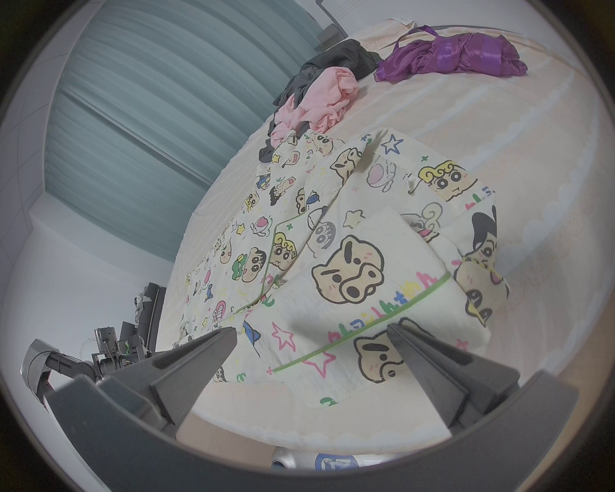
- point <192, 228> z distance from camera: 0.97 m.
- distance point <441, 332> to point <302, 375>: 0.10 m.
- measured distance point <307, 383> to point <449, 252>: 0.13 m.
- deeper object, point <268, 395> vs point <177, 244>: Point <177, 244>.
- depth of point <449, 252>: 0.08 m.
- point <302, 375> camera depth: 0.11 m.
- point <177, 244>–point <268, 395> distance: 2.49 m.
